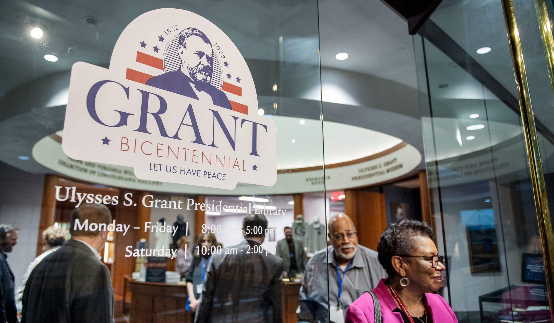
object width the white sticker decal at column 172, row 106 (metres) = 0.6
sensor-to-eyeglasses at column 431, row 259 distance (metres) = 1.4
